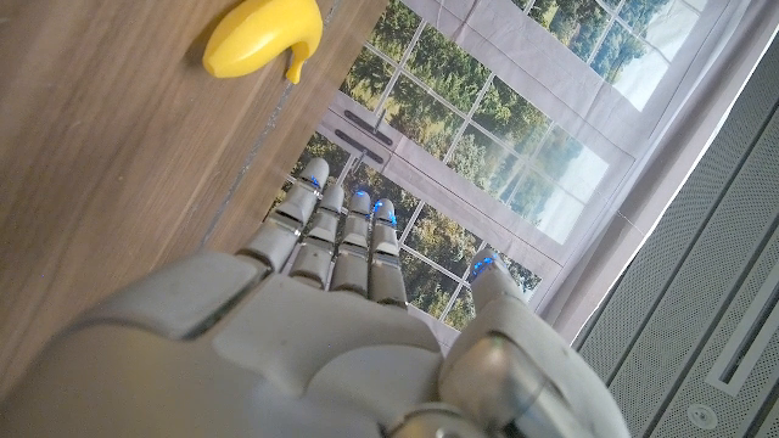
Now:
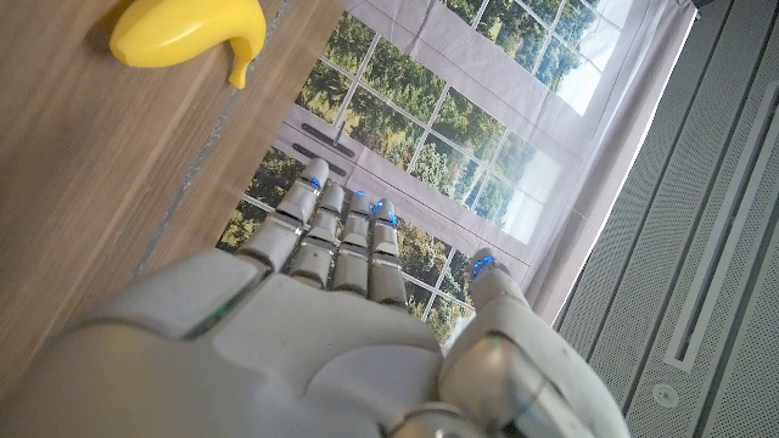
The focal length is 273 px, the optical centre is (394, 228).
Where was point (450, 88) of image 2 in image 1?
[495, 77]
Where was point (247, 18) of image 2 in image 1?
[308, 25]
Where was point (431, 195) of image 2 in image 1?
[466, 187]
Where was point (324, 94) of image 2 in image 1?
[367, 81]
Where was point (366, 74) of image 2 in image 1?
[410, 62]
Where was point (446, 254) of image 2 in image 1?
[475, 247]
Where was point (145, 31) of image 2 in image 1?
[230, 47]
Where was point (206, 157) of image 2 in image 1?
[262, 144]
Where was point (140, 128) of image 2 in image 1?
[216, 123]
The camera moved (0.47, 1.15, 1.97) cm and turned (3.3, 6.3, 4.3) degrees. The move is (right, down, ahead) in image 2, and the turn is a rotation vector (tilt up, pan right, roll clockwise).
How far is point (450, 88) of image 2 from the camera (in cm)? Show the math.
Same point in image 1: (495, 77)
Lens distortion: small, but non-square pixels can throw off triangulation
Depth ≈ 68.7 cm
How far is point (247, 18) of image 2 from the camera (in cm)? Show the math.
Same point in image 1: (308, 25)
Lens distortion: small, but non-square pixels can throw off triangulation
Depth ≈ 22.0 cm
